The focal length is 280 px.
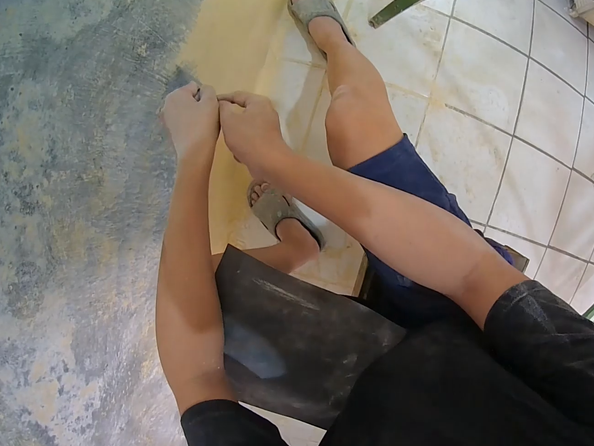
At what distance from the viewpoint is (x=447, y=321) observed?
0.277 meters

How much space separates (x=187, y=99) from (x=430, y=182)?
0.318 meters

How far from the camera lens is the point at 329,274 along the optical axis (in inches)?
33.60

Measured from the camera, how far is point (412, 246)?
27.5cm

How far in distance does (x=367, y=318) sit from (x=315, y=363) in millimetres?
100

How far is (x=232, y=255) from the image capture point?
0.325 metres

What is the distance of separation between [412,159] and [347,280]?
0.618m

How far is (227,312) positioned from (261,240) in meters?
0.552

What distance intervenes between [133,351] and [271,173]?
44.2 centimetres

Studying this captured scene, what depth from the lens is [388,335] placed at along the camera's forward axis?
355 mm

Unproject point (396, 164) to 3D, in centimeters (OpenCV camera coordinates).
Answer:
(11.2, -6.8, 30.3)

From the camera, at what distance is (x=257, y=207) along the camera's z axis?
0.767 metres

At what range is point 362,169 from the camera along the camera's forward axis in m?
0.314

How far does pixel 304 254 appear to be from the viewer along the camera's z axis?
2.267 feet

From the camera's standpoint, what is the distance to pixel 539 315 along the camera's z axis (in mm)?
167

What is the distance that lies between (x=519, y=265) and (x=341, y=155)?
43.2cm

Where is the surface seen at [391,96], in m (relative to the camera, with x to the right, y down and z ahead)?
(0.249, -0.355, 0.692)

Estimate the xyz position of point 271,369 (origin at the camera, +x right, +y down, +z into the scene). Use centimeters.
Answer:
(-4.2, 19.8, 34.9)
